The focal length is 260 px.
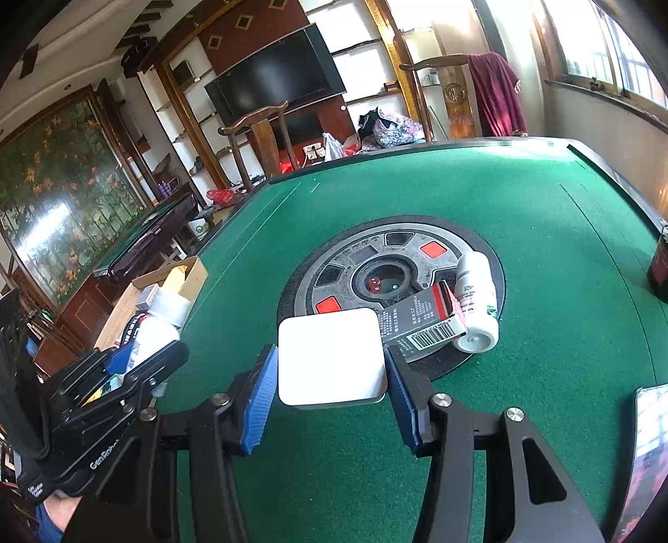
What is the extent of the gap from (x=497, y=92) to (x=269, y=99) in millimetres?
1866

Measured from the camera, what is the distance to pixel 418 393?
0.078 metres

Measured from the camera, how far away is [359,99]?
5.729ft

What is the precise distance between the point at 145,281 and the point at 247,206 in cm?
31.5

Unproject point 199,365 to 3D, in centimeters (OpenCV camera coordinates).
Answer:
(-15.1, 9.4, 25.5)

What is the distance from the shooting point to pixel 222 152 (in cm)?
243.2

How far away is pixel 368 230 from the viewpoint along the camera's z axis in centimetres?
32.6

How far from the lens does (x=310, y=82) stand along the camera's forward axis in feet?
5.281

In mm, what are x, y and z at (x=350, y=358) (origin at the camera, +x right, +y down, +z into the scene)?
(8, 34, 112)

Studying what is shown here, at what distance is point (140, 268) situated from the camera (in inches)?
52.85

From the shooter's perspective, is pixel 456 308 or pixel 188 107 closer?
pixel 456 308

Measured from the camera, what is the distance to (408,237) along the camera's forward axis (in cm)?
28.4

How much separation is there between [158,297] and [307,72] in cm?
219.3

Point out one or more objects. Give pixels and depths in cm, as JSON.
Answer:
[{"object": "grey carton", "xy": [422, 322], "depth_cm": 13.9}, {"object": "flat white square box", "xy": [330, 361], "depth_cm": 11.2}]

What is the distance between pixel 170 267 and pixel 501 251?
0.495 metres

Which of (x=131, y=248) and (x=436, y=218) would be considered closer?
(x=436, y=218)

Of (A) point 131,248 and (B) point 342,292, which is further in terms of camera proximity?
(A) point 131,248

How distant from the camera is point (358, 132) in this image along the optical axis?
1770mm
